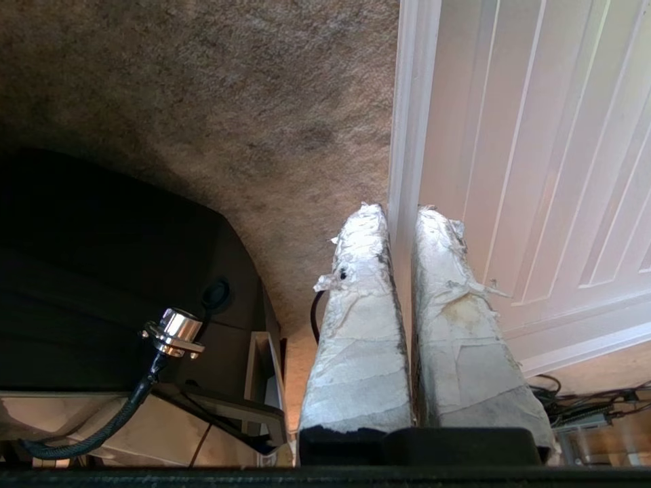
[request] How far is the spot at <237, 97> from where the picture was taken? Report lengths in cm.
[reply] Around 36.9 centimeters.
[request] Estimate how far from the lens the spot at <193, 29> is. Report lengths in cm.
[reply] Around 32.3 centimeters.
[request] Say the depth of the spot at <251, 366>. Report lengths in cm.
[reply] Around 49.9 centimeters.
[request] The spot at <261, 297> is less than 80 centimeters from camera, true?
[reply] Yes.
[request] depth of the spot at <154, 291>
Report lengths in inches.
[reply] Around 13.9 inches.
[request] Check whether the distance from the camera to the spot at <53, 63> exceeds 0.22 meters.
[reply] Yes.
